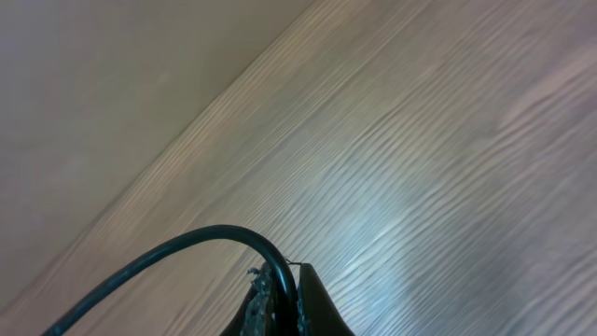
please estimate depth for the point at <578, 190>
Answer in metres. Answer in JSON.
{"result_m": 0.351}
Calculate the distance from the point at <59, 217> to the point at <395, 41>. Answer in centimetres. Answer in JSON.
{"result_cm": 63.9}
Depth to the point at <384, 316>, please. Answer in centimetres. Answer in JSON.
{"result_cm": 38.2}
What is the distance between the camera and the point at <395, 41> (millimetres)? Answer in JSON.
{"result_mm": 480}
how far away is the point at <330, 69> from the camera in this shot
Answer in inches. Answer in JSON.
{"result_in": 19.9}
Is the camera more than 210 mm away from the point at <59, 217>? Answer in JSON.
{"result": true}
